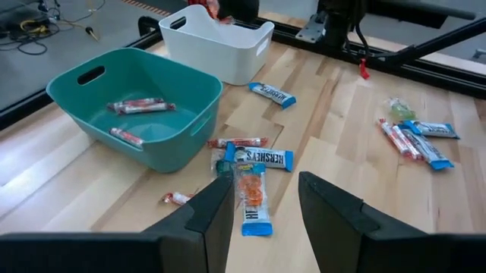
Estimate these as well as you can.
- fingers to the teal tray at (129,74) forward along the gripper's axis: 12.4 inches
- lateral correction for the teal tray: Left
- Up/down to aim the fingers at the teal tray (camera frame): Up
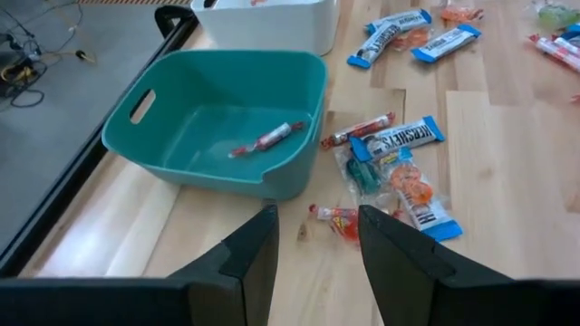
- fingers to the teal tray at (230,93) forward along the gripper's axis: 10.6 inches
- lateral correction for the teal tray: Left
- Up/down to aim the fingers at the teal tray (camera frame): Up
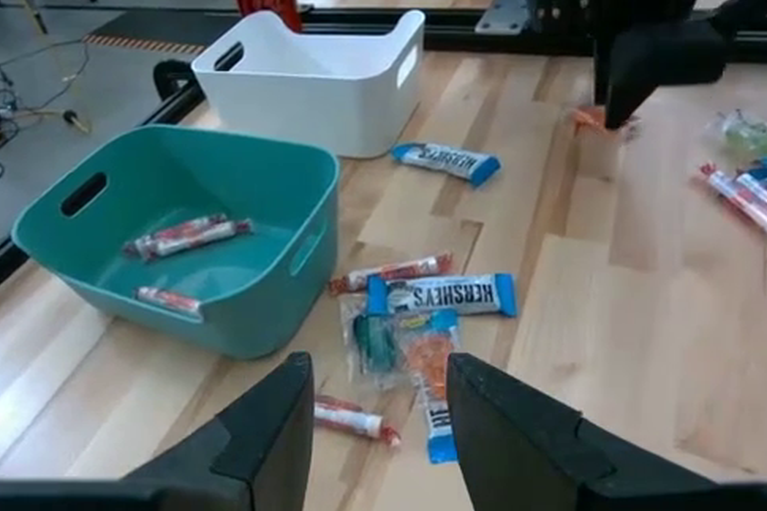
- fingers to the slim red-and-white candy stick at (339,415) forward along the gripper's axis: 5.8 inches
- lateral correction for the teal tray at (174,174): Left
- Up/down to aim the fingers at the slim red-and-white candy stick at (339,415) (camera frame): Down
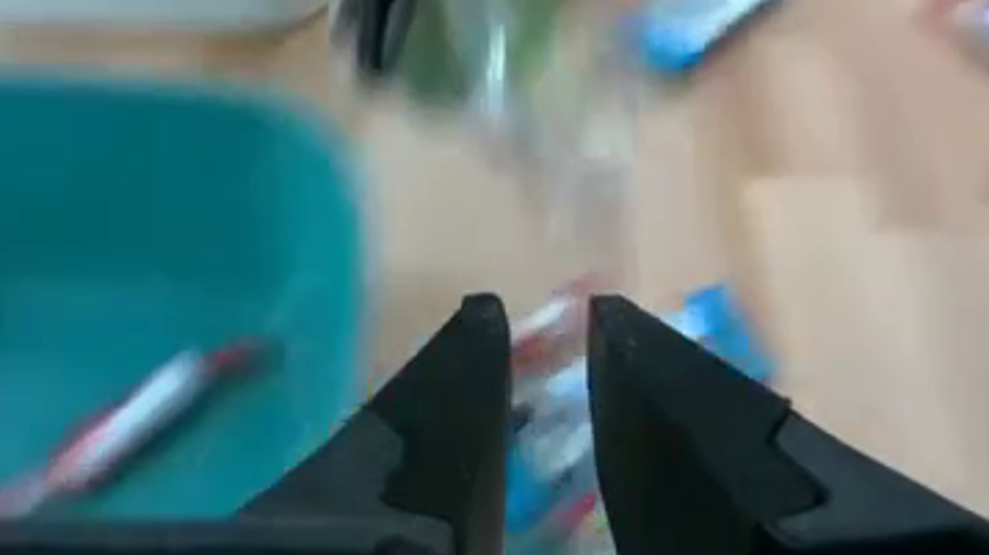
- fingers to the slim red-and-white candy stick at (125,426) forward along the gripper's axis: 3.7 inches
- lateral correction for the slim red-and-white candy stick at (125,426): Left
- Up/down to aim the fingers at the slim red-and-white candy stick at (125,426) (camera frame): Down
